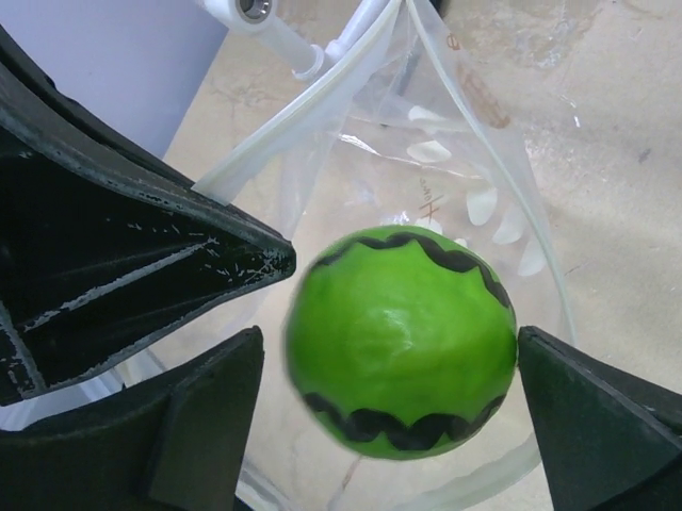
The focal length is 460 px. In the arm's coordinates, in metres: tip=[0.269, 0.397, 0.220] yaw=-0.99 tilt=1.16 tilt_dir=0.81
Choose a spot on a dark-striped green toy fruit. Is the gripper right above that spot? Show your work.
Dark-striped green toy fruit: at (403, 339)
Going straight down, the gripper lands at: (390, 343)
Error right in the image ≈ 0.014 m
Error up in the image ≈ -0.002 m
Image right, in the arm's axes = (cos(yaw), sin(yaw)) = (cos(-0.99), sin(-0.99)) = (0.549, -0.836)
Image up, in the arm's axes = (-sin(yaw), cos(yaw)) = (0.836, 0.549)
Move = error right · image right + error up · image up = 0.014 · (0.549, -0.836) + (-0.002) · (0.836, 0.549) = (0.006, -0.013) m
Target = tip + move = (0.269, 0.397) + (0.006, -0.013) = (0.275, 0.384) m
Distance to move = √(0.006² + (-0.013)²) = 0.014 m
Lined up (within 0.02 m)? 0.014 < 0.02, so yes
